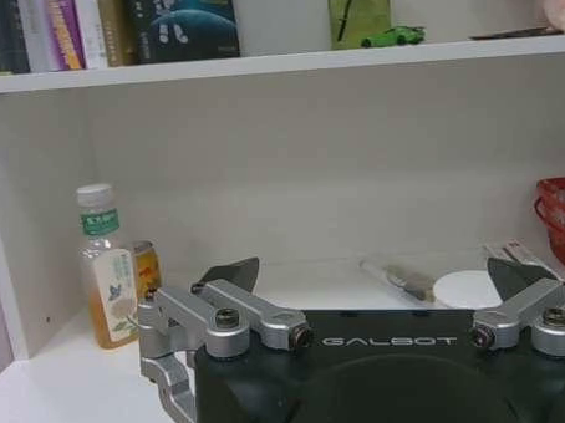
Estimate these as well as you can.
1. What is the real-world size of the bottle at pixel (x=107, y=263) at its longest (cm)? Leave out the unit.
20.4
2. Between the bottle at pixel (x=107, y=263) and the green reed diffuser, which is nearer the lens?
bottle
